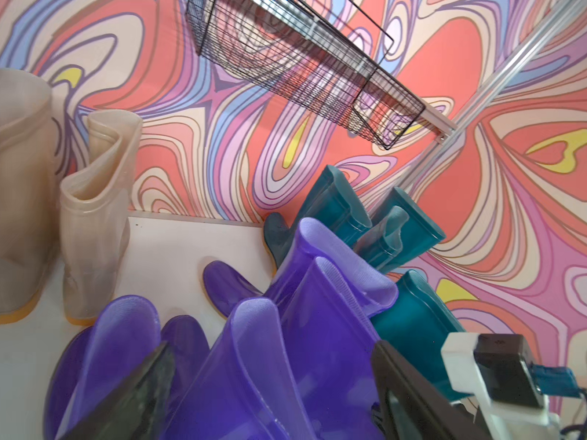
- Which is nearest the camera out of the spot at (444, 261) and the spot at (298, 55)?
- The spot at (298, 55)
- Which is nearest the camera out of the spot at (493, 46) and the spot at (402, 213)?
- The spot at (402, 213)
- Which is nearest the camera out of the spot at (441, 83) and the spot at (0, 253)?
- The spot at (0, 253)
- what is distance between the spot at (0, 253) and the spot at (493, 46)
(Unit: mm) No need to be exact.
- 977 millimetres
